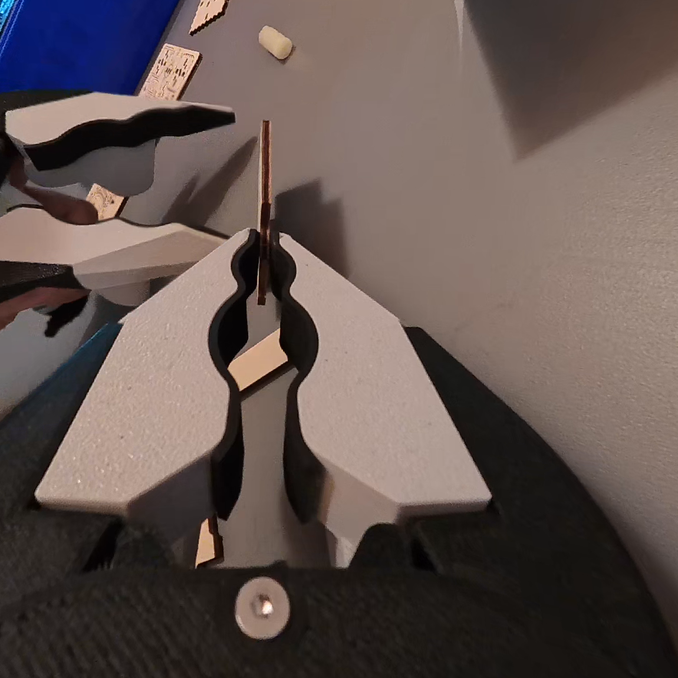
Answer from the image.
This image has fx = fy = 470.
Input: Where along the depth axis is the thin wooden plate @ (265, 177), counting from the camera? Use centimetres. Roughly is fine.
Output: 14
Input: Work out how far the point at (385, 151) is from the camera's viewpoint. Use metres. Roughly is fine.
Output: 0.16
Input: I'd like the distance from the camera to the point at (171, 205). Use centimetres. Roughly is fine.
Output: 26
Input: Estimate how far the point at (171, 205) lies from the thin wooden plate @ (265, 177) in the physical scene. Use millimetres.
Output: 152
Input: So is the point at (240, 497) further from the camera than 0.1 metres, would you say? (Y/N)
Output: Y
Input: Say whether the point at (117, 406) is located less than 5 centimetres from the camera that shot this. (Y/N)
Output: N
